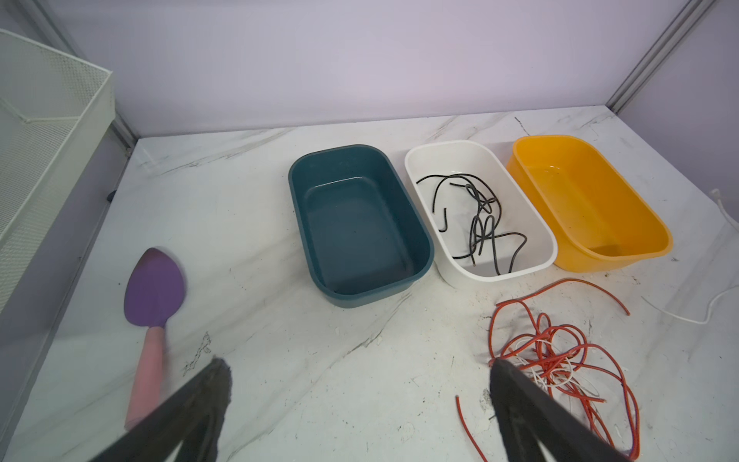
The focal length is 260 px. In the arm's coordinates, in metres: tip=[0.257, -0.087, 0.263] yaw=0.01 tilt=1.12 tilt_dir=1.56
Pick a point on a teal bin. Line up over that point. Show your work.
Teal bin: pixel (368, 246)
Where the gripper would land: (350, 421)
Gap right in the image ≈ 0.023 m
Gap up in the image ≈ 0.208 m
Image right, in the arm's axes = (cos(yaw), sin(yaw)) = (cos(0.01), sin(0.01)) = (1.000, 0.010)
Image up, in the arm's axes = (-sin(yaw), cos(yaw)) = (-0.010, 1.000)
Move = gap right · image right + gap up · image up = 0.023 · (1.000, 0.010) + 0.208 · (-0.010, 1.000) = (0.021, 0.208) m
New position = tip + move = (0.257, -0.087) + (0.021, 0.208) = (0.278, 0.121) m
Distance to move = √(0.021² + 0.208²) = 0.209 m
Lined up before the move (within 0.02 m)? 0.209 ≥ 0.02, so no
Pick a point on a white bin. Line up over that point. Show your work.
White bin: pixel (447, 158)
Where the gripper would land: (350, 421)
Gap right in the image ≈ 0.171 m
Gap up in the image ≈ 0.368 m
Image right, in the arm's axes = (cos(yaw), sin(yaw)) = (cos(0.01), sin(0.01)) = (1.000, 0.010)
Image up, in the arm's axes = (-sin(yaw), cos(yaw)) = (-0.010, 1.000)
Move = gap right · image right + gap up · image up = 0.171 · (1.000, 0.010) + 0.368 · (-0.010, 1.000) = (0.167, 0.370) m
New position = tip + move = (0.257, -0.087) + (0.167, 0.370) = (0.424, 0.283) m
Distance to move = √(0.167² + 0.370²) = 0.406 m
Lined up before the move (within 0.02 m)? 0.406 ≥ 0.02, so no
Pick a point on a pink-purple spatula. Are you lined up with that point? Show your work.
Pink-purple spatula: pixel (155, 289)
Where the gripper would land: (350, 421)
Gap right in the image ≈ -0.264 m
Gap up in the image ≈ 0.136 m
Image right, in the arm's axes = (cos(yaw), sin(yaw)) = (cos(0.01), sin(0.01)) = (1.000, 0.010)
Image up, in the arm's axes = (-sin(yaw), cos(yaw)) = (-0.010, 1.000)
Move = gap right · image right + gap up · image up = -0.264 · (1.000, 0.010) + 0.136 · (-0.010, 1.000) = (-0.265, 0.133) m
New position = tip + move = (0.257, -0.087) + (-0.265, 0.133) = (-0.008, 0.046) m
Distance to move = √((-0.265)² + 0.133²) = 0.297 m
Lined up (within 0.02 m)? 0.297 ≥ 0.02, so no
